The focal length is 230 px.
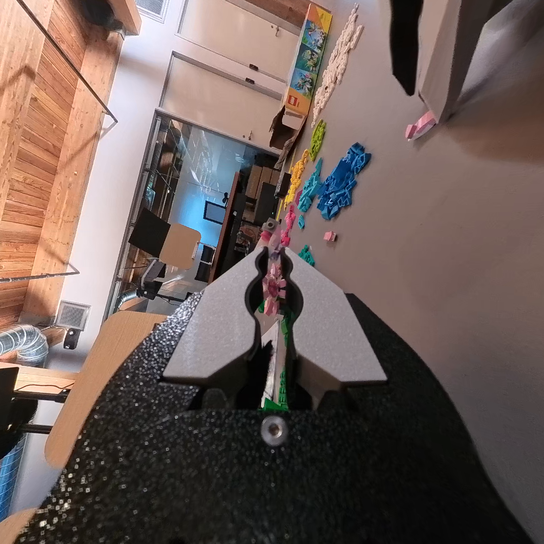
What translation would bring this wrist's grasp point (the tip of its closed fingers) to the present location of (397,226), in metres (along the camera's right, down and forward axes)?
(0.084, -0.016, 0.001)

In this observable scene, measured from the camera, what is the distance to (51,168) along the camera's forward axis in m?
3.252

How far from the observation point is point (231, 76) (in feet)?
12.468

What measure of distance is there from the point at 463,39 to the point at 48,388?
3597 millimetres

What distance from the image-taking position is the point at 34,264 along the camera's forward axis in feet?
10.991

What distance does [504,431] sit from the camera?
7.7 centimetres

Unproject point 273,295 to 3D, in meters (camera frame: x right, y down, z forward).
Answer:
(0.001, 0.017, 0.163)

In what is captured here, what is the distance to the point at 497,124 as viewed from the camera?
0.345 ft

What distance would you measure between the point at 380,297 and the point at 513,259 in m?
0.071

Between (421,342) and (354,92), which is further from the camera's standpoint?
(354,92)

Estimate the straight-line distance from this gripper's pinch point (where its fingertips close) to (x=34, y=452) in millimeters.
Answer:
5354

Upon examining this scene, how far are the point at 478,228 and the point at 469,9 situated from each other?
8.4cm

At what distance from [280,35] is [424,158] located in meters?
5.587

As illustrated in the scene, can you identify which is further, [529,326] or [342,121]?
[342,121]

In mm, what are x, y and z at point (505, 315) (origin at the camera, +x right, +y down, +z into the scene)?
(87, 16, 85)

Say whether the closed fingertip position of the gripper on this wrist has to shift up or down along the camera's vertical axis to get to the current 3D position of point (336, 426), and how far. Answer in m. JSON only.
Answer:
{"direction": "down", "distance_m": 0.049}

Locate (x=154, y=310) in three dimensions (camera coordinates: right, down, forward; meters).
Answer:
(-2.019, 0.654, 3.914)

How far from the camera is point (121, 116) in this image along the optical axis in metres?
3.539

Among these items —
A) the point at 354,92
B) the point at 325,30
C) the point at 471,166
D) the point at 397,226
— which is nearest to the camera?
the point at 471,166

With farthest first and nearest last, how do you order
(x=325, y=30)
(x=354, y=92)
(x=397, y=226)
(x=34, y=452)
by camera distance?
(x=34, y=452) → (x=325, y=30) → (x=354, y=92) → (x=397, y=226)

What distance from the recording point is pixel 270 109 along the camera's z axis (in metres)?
4.048

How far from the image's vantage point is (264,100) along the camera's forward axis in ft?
13.178

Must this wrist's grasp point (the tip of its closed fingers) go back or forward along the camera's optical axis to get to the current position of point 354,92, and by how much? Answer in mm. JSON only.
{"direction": "forward", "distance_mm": 141}

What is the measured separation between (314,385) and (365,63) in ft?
1.218

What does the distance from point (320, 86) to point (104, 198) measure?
4174 mm

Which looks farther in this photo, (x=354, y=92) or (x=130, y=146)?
(x=130, y=146)

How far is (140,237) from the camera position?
5.039 ft
